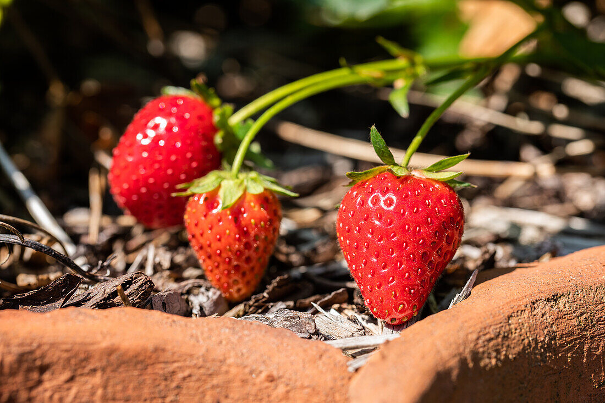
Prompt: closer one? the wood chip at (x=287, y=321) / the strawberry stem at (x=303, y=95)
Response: the wood chip

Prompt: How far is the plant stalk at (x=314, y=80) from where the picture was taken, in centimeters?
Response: ~21.5 cm

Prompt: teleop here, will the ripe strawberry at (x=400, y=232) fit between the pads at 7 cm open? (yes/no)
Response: yes

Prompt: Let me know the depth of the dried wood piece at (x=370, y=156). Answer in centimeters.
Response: ~26.3 cm

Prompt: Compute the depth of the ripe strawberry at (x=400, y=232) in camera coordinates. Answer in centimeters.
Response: ~17.1 cm

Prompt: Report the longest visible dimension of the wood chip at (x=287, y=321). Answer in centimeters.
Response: ~1.6 cm

